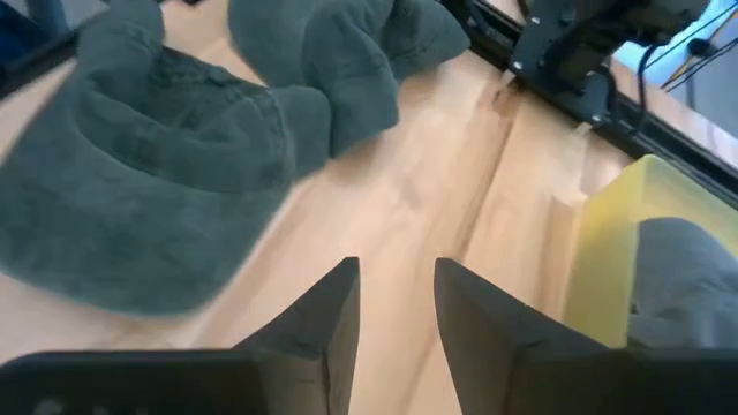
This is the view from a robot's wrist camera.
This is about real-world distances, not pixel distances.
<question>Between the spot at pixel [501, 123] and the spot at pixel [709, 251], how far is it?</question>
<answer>0.207 m</answer>
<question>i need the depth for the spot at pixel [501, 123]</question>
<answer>0.398 m</answer>
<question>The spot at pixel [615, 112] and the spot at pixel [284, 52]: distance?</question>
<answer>0.379 m</answer>
